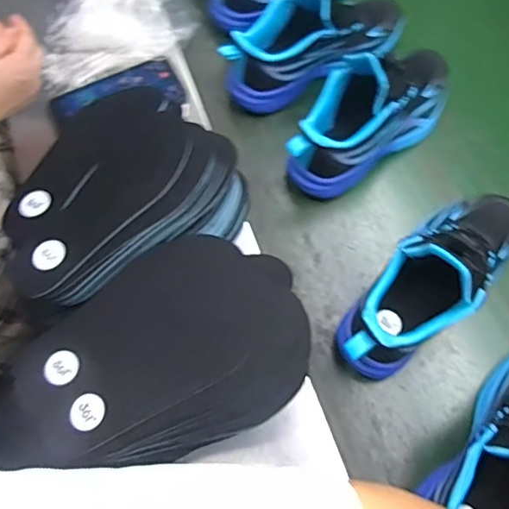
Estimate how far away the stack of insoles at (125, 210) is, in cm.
56.5
